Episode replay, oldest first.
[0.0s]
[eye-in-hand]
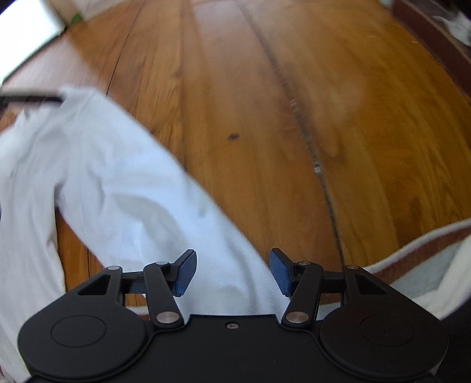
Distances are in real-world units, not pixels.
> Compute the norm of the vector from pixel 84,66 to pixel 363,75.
About 569mm apart.
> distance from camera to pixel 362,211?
Pixel 362,211 sits about 185mm away.
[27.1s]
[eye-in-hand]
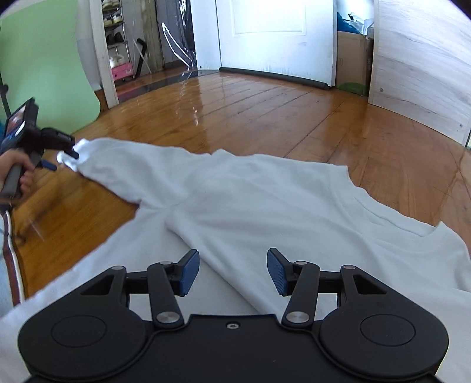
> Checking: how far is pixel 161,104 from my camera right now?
Looks like 727mm.
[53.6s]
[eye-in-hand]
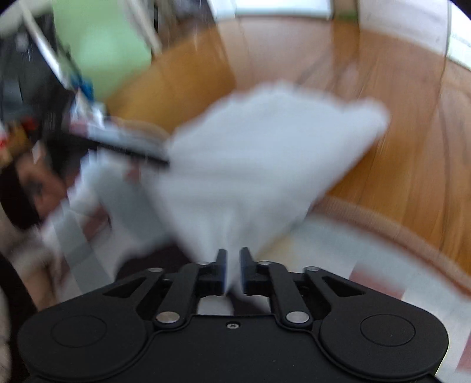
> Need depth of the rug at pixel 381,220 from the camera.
I'd estimate 219mm.
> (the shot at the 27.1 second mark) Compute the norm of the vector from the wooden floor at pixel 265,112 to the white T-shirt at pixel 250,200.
Around 379mm.
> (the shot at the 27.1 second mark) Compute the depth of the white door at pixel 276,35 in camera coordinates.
I'd say 783mm.
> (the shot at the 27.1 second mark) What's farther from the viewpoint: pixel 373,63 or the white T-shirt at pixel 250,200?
pixel 373,63
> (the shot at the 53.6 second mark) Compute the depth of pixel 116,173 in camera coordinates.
Looks like 367mm.
